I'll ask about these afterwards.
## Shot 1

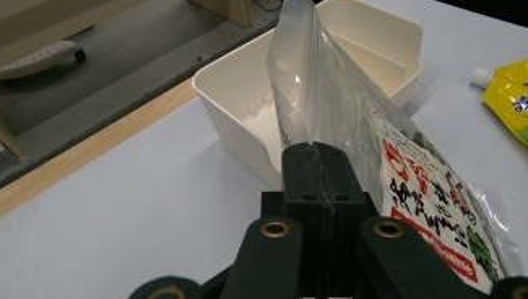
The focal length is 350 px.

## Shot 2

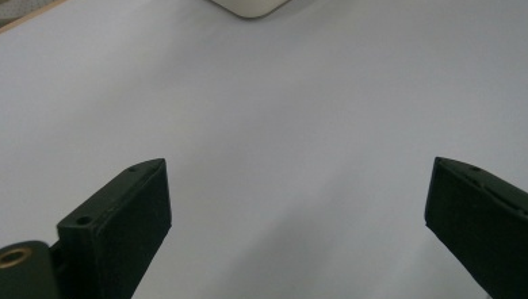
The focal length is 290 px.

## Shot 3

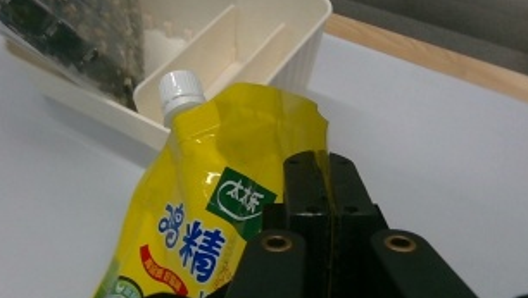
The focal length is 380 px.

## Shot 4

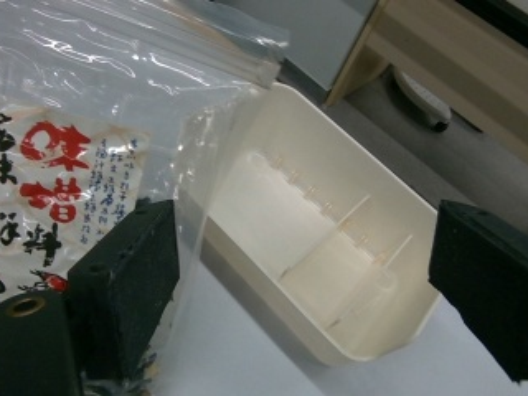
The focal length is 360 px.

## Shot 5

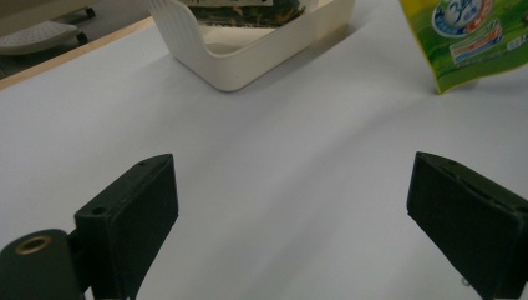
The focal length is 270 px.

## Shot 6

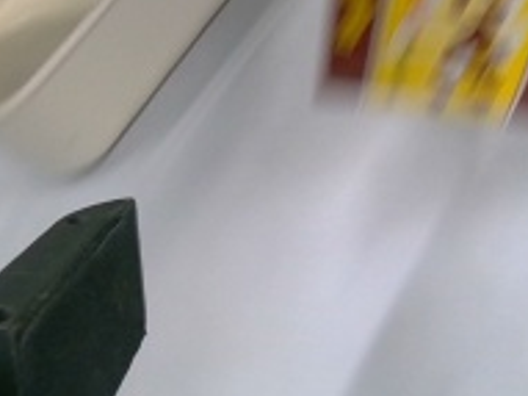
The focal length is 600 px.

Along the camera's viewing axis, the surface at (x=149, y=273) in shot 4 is 7.7 cm out.
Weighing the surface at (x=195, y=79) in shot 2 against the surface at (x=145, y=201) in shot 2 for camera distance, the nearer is the surface at (x=145, y=201) in shot 2.
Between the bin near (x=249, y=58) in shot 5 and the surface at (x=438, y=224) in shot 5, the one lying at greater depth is the bin near (x=249, y=58) in shot 5.
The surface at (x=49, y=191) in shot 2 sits 18.3 cm from the camera.
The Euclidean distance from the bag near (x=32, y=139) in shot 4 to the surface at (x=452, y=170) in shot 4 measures 170.3 cm.
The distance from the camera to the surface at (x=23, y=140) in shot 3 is 30.7 cm.
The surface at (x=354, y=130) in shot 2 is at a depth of 17.6 cm.
